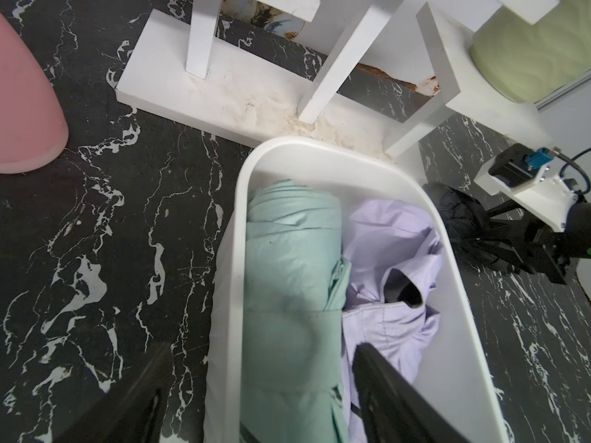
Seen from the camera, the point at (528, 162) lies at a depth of thirty centimetres.
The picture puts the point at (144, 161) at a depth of twenty-four centimetres.
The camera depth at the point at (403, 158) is forty-four centimetres.
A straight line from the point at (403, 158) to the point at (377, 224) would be thirty centimetres long.
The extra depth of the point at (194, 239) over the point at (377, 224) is six centimetres.
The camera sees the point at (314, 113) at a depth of thirty-four centimetres.
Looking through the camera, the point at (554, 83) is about twenty-seven centimetres away.
